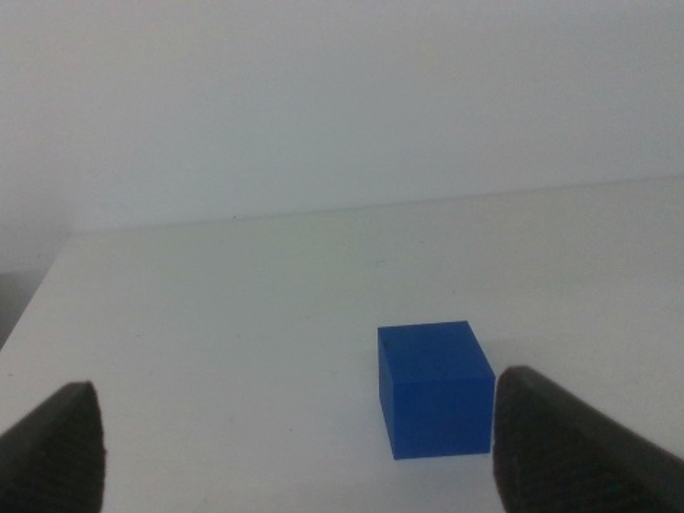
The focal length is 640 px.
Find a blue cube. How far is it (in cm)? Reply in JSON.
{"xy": [435, 388], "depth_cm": 32.6}
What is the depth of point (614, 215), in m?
0.59
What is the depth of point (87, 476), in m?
0.11
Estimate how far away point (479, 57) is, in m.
0.59
